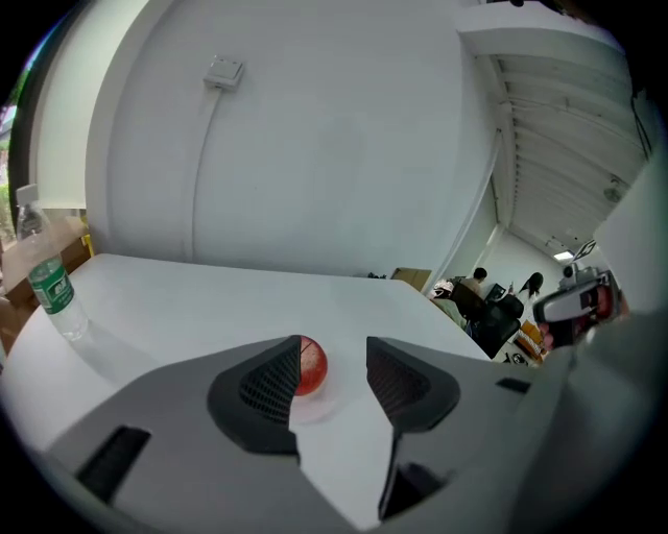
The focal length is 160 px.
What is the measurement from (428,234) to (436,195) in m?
0.276

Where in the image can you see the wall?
(223, 73)

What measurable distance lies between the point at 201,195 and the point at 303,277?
37.3cm

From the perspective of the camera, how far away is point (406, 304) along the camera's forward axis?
20.75 inches

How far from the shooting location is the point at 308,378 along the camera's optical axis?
0.163m

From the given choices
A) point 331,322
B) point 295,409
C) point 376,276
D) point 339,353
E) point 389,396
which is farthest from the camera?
point 376,276

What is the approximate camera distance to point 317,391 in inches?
7.85

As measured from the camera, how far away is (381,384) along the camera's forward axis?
7.3 centimetres

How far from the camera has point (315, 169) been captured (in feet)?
1.477

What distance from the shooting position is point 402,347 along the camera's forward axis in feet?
0.233

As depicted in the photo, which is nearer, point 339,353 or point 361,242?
point 339,353

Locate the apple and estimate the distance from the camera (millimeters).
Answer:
(312,366), 170 millimeters

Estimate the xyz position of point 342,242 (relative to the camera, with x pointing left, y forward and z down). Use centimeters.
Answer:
(-3.5, 66.1, -9.8)

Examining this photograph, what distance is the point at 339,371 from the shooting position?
0.243 m

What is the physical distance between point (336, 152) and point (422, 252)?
952mm

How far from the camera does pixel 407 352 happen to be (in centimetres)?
6.6

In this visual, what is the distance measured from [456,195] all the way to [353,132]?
1.040 meters

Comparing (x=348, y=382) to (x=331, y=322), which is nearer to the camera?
(x=348, y=382)

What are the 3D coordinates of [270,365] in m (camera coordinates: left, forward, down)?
(0.030, 0.064, 0.047)
